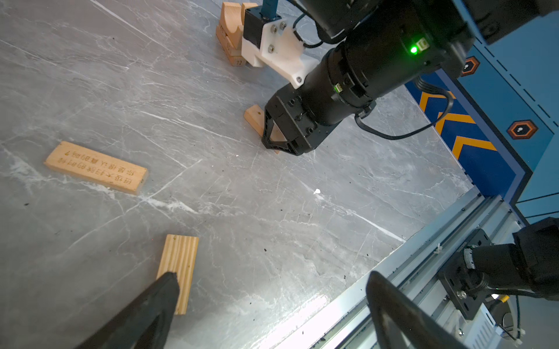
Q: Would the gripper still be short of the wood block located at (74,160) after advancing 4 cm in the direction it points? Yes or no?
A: yes
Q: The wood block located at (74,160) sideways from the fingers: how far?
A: 0.181 m to the left
